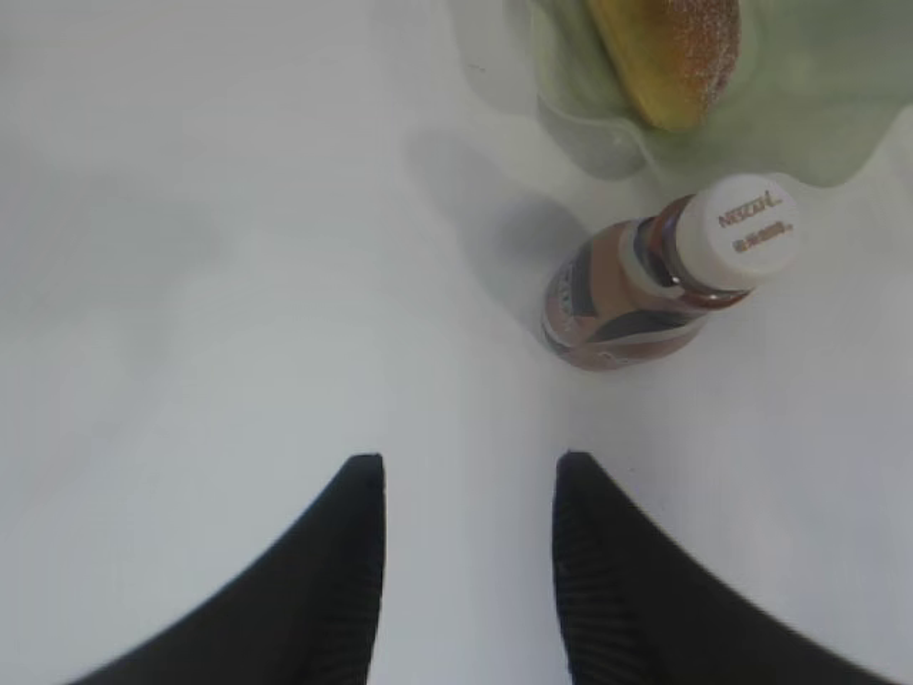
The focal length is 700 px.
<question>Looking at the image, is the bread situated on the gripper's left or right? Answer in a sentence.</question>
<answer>To grasp the bread, the jaws have to slide right.</answer>
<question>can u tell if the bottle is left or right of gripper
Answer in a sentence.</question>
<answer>With respect to the fingers, the bottle is located on the right.</answer>
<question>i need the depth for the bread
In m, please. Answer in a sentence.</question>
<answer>The camera is separated from the bread by 0.325 m.</answer>
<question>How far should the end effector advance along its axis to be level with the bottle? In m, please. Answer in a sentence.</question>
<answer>Along the gripper's pointing direction, the bottle lies ahead of the fingertips by 0.138 m.</answer>
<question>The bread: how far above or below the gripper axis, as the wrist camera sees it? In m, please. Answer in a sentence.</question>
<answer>From the hand camera's perspective, the bread is offset from the gripper centerline by 0.072 m up.</answer>
